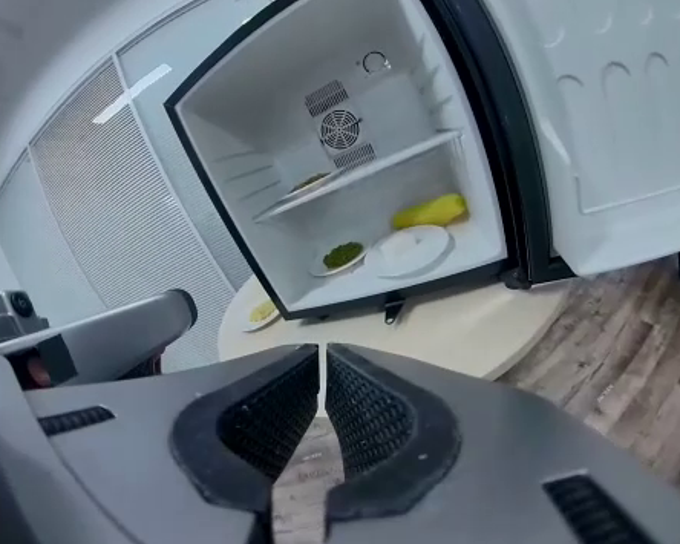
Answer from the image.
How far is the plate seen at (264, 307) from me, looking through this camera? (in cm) 58.4
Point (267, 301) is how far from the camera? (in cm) 60.3
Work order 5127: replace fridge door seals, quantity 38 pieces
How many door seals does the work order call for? The work order calls for 38 pieces.
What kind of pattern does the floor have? Wood-grain planks
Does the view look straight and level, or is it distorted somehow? Tilted, with wide-angle curving
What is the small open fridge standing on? A pale, rounded tabletop
